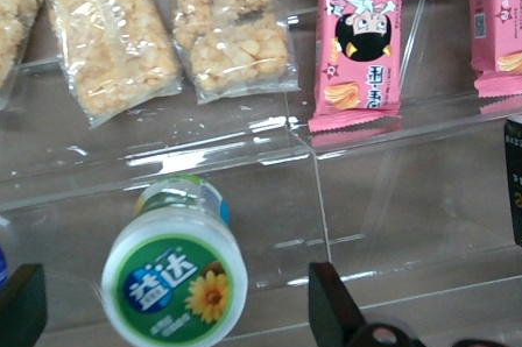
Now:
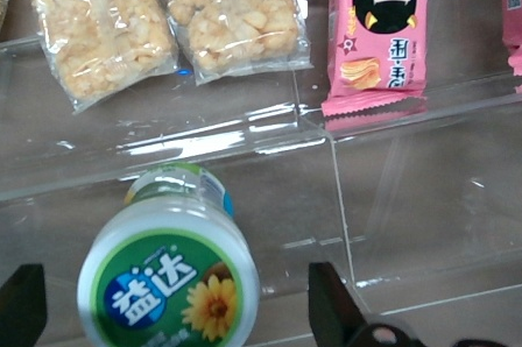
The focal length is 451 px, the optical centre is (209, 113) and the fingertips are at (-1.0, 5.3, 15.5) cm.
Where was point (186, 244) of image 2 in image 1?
[189, 246]
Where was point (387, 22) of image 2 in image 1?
[365, 51]
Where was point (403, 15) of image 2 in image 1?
[380, 45]
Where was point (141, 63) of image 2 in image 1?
[149, 85]
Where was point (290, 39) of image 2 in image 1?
[281, 64]
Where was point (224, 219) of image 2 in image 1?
[220, 226]
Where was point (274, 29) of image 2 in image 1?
[266, 56]
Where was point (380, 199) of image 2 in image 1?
[362, 205]
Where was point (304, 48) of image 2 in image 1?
[293, 73]
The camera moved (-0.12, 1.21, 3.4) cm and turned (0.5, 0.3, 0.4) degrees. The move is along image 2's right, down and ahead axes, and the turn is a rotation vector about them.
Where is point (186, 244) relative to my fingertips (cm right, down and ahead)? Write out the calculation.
Match in image 1: (189, 246)
Lens distortion: small
Corrected for the turn = (189, 246) rotated by (-0.5, -0.3, -0.4) degrees = (188, 250)
Parallax in y = 250 - 244 = 6 px, too small to triangulate
Estimated depth ≈ 13.2 cm
Right of the camera = (x - centre x) * depth / focal length = (186 - 209) * 13.2 / 451 = -0.7 cm
Down from the camera = (y - centre y) * depth / focal length = (244 - 113) * 13.2 / 451 = 3.8 cm
Offset = (right, down, depth) - fingertips = (-0.7, 3.8, 13.2) - (-1.0, 5.3, 15.5) = (0.3, -1.5, -2.3) cm
Between the fingers? maybe
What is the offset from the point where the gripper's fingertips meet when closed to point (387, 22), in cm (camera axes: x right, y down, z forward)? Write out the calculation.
Match in image 1: (365, 51)
Lens distortion: small
Corrected for the turn = (365, 51) rotated by (-0.5, -0.3, -0.4) degrees = (362, 54)
Parallax in y = 54 - 22 = 32 px
Pixels from centre = 54 - 113 = -59 px
Depth = (focal length * move down - pixels from centre * move ahead) / parallax = (451 * 1.21 - (-59) * 3.4) / 32 = (545.71 - (-200.6)) / 32 = 746.31 / 32 = 23.3 cm
Right of the camera = (x - centre x) * depth / focal length = (387 - 209) * 23.3 / 451 = 9.2 cm
Down from the camera = (y - centre y) * depth / focal length = (22 - 113) * 23.3 / 451 = -4.7 cm
Offset = (right, down, depth) - fingertips = (9.2, -4.7, 23.3) - (-1.0, 5.3, 15.5) = (10.2, -10.0, 7.8) cm
Between the fingers? no
